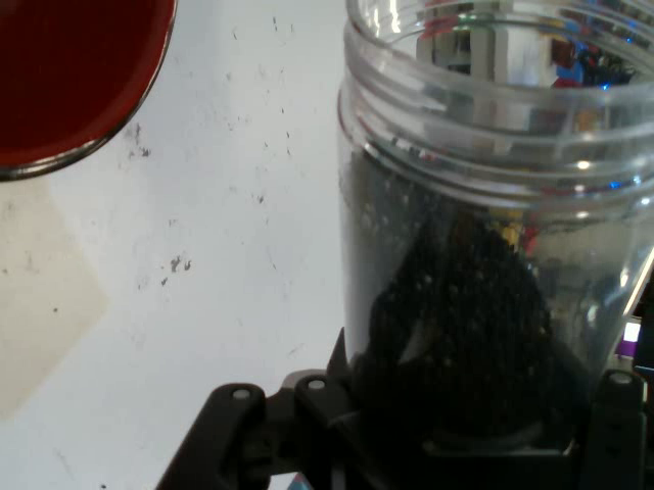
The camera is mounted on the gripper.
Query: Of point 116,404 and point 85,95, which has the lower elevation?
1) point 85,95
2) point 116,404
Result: 2) point 116,404
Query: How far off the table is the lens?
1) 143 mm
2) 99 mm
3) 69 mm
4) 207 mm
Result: 4) 207 mm
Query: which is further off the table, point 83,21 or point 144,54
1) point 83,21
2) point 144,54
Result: 2) point 144,54
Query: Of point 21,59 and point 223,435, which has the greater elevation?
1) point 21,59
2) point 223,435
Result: 2) point 223,435
